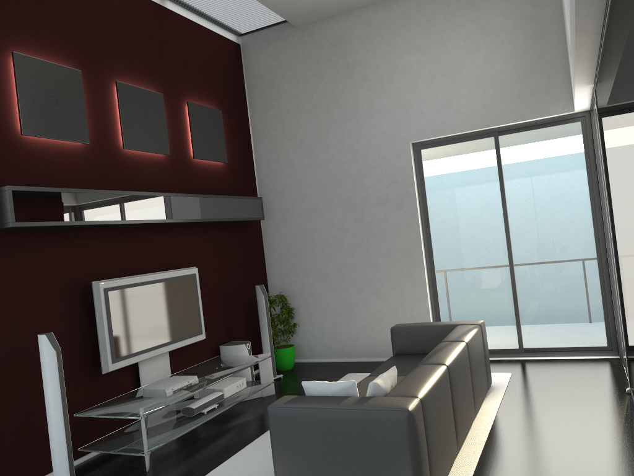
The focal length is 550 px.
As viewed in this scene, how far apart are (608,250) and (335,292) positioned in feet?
10.7

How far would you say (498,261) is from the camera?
21.3 feet

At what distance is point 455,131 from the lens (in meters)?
6.54

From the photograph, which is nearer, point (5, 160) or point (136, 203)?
point (5, 160)

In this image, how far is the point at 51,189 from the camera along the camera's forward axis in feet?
14.2

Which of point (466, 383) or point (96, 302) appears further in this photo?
point (96, 302)

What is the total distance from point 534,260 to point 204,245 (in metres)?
3.85

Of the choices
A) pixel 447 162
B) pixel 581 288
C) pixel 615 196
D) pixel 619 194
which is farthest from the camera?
pixel 447 162

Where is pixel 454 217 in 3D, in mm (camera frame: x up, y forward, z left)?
(245, 6688, -1671)

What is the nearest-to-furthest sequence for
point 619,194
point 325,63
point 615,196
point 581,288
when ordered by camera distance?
point 619,194 < point 615,196 < point 581,288 < point 325,63

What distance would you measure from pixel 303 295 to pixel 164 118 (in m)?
2.96

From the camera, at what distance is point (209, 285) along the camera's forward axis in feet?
21.4

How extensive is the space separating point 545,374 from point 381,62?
4103mm

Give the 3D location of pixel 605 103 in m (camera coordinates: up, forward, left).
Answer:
(0.94, 3.84, -2.01)

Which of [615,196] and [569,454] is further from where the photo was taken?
[615,196]

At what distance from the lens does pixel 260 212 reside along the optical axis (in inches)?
282

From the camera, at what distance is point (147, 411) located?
4397mm

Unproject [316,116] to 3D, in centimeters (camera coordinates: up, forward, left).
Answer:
(161, 729, 0)

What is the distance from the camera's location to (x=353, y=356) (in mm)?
7222

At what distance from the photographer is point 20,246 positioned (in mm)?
4362

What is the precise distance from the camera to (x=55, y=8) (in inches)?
193

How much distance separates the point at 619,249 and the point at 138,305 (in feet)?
13.6

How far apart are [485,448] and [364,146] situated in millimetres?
4121
